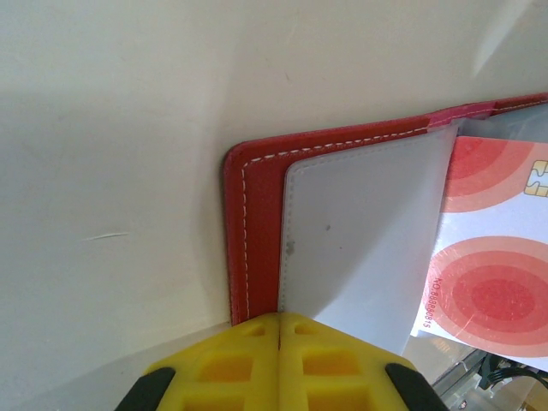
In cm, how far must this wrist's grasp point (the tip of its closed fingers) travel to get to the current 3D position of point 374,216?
4.2

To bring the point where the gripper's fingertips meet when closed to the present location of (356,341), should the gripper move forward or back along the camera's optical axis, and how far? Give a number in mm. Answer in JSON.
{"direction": "back", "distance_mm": 21}

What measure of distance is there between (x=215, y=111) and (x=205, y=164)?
0.010 metres

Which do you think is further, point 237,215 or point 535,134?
point 535,134

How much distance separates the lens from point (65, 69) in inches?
1.81

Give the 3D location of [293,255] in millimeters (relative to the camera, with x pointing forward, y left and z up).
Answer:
(84, -5, -13)

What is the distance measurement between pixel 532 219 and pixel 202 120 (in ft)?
0.329

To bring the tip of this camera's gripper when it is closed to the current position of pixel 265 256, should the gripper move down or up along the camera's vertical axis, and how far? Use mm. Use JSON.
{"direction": "up", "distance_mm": 23}

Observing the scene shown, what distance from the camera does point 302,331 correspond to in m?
0.081

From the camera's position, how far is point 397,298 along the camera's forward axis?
0.406 feet

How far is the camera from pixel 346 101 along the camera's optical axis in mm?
78

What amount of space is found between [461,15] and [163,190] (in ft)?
0.293

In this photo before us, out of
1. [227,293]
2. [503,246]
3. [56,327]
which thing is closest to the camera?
[56,327]

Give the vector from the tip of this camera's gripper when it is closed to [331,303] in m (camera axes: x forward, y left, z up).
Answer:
(0.008, -0.016, 0.005)

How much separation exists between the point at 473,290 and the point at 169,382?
106 millimetres

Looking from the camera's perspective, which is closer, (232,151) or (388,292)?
(232,151)

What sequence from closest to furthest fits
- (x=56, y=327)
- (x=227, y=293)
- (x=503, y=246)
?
(x=56, y=327)
(x=227, y=293)
(x=503, y=246)

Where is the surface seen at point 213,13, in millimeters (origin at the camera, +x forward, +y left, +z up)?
(54, 10, 31)

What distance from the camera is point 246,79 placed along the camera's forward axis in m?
0.062

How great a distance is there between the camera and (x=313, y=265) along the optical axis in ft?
0.294

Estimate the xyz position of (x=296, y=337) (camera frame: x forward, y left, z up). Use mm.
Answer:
(75, -5, -30)

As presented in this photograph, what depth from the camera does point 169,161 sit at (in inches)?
2.36

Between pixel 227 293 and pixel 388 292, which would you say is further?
pixel 388 292

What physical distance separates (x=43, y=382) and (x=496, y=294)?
0.420ft

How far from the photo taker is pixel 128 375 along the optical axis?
2.91 inches

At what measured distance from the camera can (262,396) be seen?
0.055 meters
